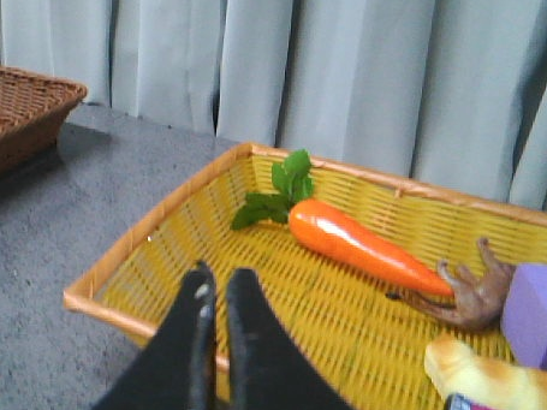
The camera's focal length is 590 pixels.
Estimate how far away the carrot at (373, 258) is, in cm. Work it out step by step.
True size ≈ 13.2 cm
Endpoints: (291, 210), (437, 296)
Size in the image = √((437 - 291)² + (296 - 210)²) = 169 px
Depth = focal length · true size / size in the image = 590 · 13.2 / 169 = 46.1 cm
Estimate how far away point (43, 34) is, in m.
0.808
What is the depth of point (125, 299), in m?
0.378
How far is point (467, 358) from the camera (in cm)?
36.2
